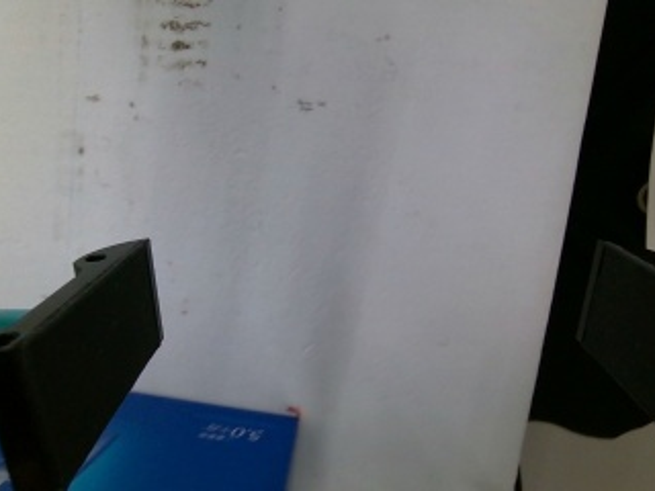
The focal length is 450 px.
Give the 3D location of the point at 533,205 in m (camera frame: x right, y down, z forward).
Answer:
(0.122, -0.024, 0.263)

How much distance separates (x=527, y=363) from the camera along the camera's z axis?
27.3cm

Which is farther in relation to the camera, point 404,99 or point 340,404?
point 340,404

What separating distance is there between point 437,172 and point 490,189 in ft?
0.109

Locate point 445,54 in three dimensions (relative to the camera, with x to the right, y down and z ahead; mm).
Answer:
(68, -110, 255)

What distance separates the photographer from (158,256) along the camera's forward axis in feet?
0.890

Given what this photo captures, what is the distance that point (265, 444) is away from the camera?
0.799 feet

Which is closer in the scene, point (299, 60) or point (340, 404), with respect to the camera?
point (299, 60)

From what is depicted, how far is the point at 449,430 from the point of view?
0.279 metres

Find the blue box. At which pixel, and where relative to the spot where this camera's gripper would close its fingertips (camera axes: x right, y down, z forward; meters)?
(193,453), offset (-0.078, 0.098, 0.112)

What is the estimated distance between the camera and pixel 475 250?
0.266 metres

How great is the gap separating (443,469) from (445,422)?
32 mm

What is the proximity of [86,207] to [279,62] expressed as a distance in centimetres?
14.5

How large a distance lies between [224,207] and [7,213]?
134 mm

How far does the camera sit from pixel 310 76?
0.258 m

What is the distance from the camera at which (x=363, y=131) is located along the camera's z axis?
0.854ft

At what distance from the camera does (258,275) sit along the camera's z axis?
27.1 centimetres
